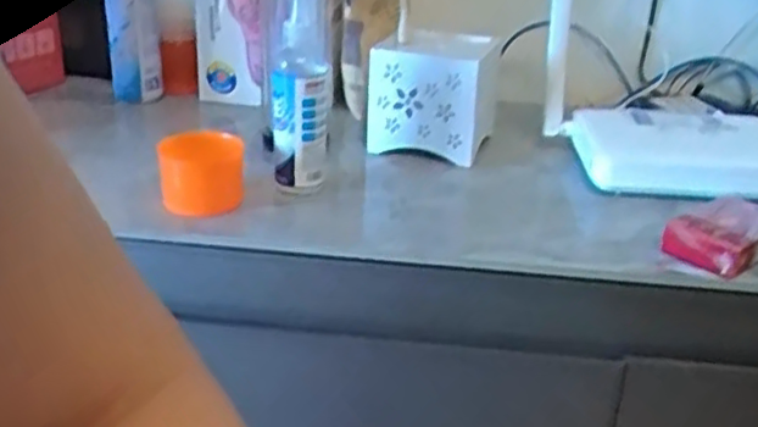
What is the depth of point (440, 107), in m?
0.710
